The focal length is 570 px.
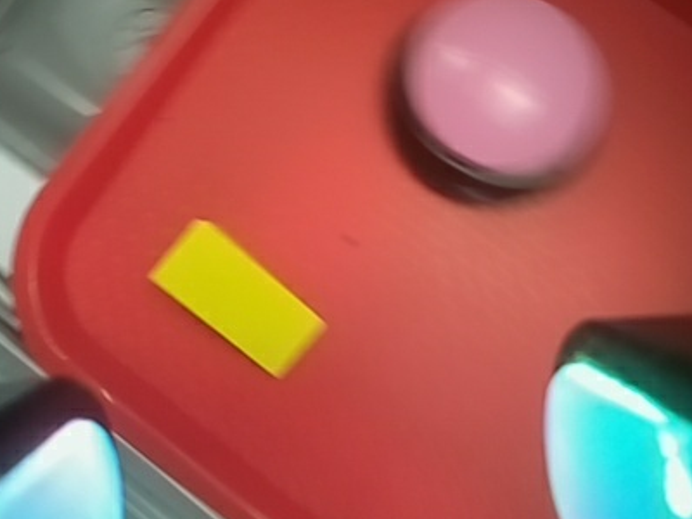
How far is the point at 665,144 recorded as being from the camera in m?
0.236

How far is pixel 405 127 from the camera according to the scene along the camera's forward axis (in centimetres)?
23.9

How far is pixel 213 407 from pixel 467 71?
16.5cm

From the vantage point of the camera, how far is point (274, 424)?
232 mm

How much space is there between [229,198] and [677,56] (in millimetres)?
204

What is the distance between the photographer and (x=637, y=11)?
0.241m

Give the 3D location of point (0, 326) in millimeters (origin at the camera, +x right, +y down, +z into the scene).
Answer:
(-146, 29, 236)

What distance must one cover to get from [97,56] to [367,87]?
136 millimetres

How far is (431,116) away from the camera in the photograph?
21.1 cm

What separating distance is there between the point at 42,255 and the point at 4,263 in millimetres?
29

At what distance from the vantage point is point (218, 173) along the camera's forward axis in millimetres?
240

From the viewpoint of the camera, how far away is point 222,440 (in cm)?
23.2

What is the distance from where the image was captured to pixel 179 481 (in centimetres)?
22.3

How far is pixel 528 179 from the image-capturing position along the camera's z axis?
0.221 m

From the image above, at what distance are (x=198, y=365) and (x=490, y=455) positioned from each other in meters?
0.121

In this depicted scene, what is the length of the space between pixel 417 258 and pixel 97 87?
0.565 ft

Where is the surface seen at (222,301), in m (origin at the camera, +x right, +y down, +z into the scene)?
(-0.048, 0.017, 0.224)

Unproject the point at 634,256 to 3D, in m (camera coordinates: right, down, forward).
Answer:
(0.118, -0.001, 0.233)
